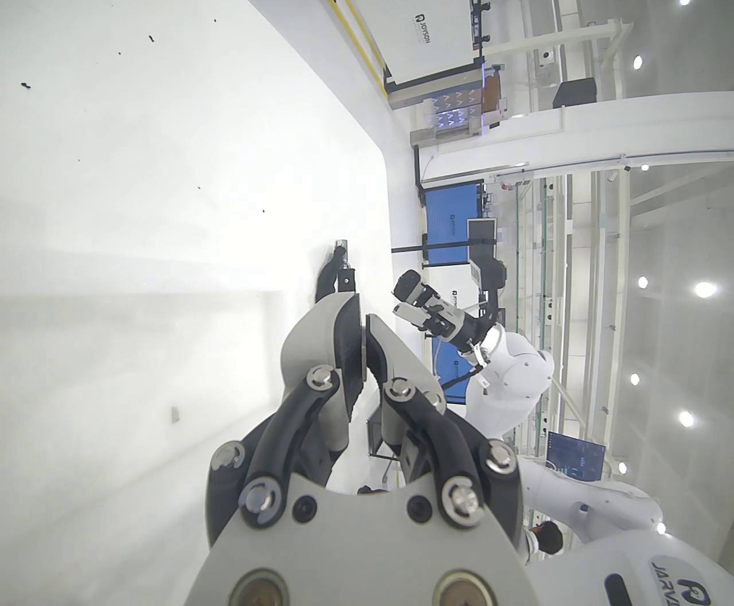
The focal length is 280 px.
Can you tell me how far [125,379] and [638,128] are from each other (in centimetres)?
524.6

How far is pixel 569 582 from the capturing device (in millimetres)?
317

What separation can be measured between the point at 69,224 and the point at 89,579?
0.22 metres

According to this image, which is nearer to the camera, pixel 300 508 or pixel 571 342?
pixel 300 508

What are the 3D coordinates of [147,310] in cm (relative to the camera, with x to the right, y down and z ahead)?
(-15.1, -0.4, 18.6)

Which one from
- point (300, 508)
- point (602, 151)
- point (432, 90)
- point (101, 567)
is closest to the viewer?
point (300, 508)

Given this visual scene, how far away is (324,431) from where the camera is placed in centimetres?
9.2

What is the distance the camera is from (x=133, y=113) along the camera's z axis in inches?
6.99

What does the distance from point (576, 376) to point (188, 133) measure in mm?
6819

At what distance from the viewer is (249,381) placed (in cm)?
26.6

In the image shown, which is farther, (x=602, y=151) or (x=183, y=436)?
(x=602, y=151)

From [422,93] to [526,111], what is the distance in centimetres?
231.0

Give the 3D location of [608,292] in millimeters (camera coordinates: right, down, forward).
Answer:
(4089, -386, 4383)

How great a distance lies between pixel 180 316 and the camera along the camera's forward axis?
20.6cm

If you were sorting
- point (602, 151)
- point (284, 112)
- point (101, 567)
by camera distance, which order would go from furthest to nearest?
point (602, 151), point (284, 112), point (101, 567)

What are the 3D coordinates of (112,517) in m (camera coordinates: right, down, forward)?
(-0.158, 0.127, 0.156)

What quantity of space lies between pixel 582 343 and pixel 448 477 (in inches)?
260.73

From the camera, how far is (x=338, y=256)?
1.423 ft

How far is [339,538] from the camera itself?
0.05 metres

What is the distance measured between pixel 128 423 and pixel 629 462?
653.5 centimetres

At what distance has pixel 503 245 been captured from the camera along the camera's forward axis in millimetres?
5544

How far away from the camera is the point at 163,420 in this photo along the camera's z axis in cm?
18.7
